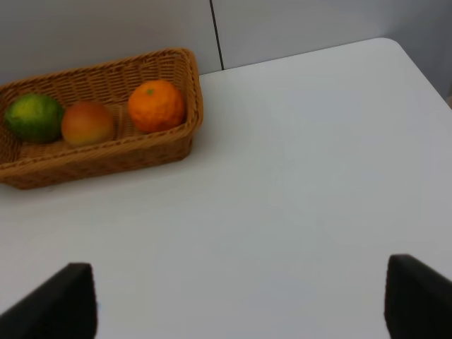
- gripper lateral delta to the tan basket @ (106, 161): left: 14 centimeters
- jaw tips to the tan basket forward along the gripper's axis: 38 centimeters
